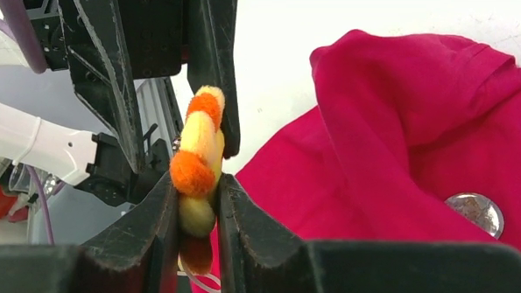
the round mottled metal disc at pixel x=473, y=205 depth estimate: 30 cm
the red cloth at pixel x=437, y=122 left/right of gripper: Right
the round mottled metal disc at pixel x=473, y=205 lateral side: Right
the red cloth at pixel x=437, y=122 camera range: 30 cm
